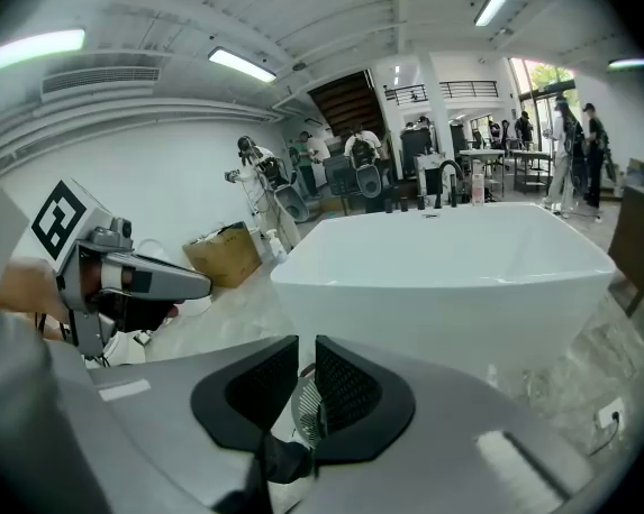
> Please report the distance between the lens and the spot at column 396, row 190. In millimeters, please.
2919 mm
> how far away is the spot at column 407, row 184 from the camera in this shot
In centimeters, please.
285.5 cm
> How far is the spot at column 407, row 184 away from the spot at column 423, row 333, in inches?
121.2 in
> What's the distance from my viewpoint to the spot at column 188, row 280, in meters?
0.133 m
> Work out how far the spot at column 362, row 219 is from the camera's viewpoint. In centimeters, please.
107.4 cm
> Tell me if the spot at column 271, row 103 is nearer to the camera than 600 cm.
yes
